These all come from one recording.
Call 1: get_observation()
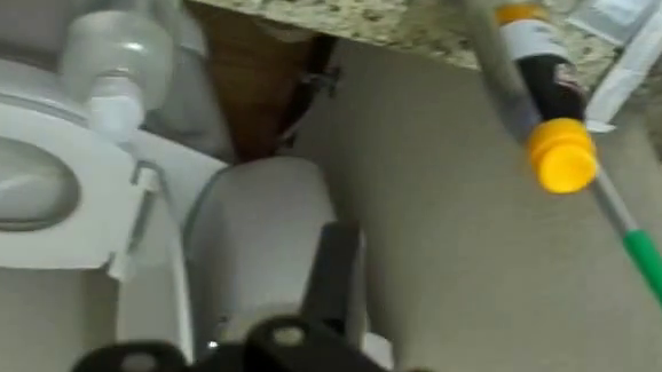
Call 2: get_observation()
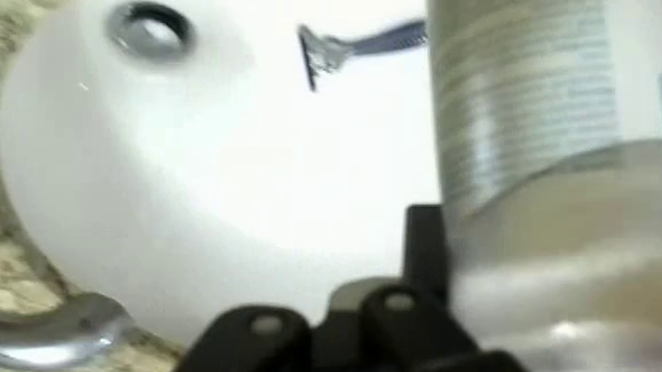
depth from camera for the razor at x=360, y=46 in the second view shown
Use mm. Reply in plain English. It's 361 millimeters away.
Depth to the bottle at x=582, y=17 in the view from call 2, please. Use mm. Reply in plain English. Depth: 128 millimeters.
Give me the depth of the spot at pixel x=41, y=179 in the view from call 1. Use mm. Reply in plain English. It's roughly 1366 millimeters from the lens.
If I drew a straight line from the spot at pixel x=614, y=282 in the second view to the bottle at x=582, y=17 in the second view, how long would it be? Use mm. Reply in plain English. 42 millimeters or so.
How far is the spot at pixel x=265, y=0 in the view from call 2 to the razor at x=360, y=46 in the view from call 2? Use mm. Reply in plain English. Just about 45 millimeters.
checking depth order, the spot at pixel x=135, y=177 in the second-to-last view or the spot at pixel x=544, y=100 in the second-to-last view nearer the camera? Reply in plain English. It looks like the spot at pixel x=544, y=100 in the second-to-last view is nearer.
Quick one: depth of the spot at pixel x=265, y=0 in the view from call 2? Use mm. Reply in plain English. The camera is 344 millimeters from the spot at pixel x=265, y=0 in the view from call 2.
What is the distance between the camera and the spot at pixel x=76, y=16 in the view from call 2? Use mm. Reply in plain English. 353 millimeters from the camera.
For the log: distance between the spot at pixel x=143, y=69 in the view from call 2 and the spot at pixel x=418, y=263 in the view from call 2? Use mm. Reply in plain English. Somewhere around 279 millimeters.
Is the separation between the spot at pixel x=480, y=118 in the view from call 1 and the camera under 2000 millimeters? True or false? true
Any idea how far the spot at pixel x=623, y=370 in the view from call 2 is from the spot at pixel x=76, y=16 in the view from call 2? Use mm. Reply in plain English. Around 289 millimeters.
